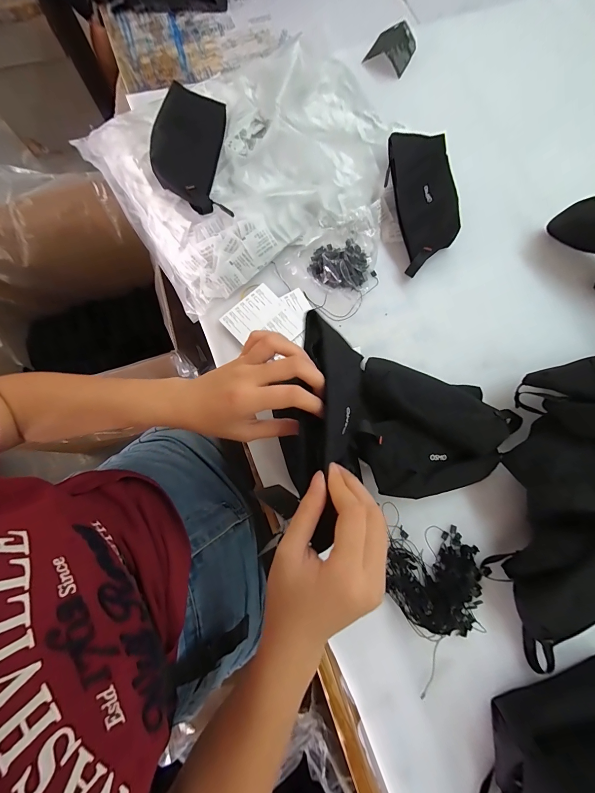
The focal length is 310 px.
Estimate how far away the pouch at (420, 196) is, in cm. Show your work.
Edges: (392, 133), (415, 274)
Real size: about 22.0 cm
Size in the image = sqrt((415 - 392)^2 + (274 - 133)^2) = 143 px
Depth = focal length * real size / size in the image = 310 * 22.0 / 143 = 47.7 cm
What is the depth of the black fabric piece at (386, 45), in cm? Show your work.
Edges: (363, 63), (407, 22)
Real size: about 11.6 cm
Size in the image = sqrt((407 - 363)^2 + (63 - 22)^2) = 60 px
Depth = focal length * real size / size in the image = 310 * 11.6 / 60 = 59.9 cm
